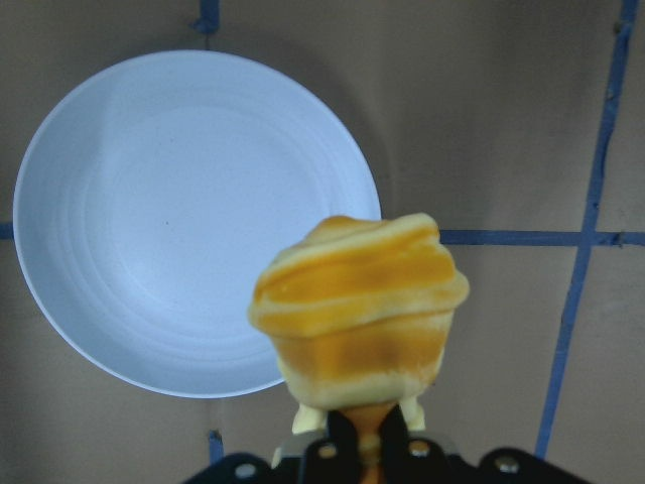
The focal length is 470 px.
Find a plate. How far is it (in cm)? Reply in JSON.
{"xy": [186, 163], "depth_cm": 27.1}
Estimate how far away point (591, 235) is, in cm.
31.5
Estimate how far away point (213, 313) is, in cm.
29.8
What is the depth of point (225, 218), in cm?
28.3
